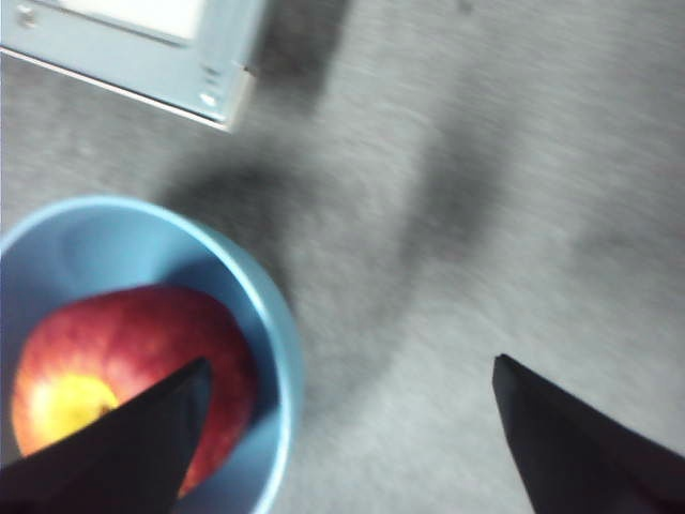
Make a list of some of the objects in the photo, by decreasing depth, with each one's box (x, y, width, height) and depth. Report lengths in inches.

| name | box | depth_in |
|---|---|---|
| blue bowl | [0, 196, 303, 318] | 6.9 |
| gray metal box | [0, 0, 271, 130] | 6.0 |
| red apple | [12, 285, 246, 211] | 5.4 |

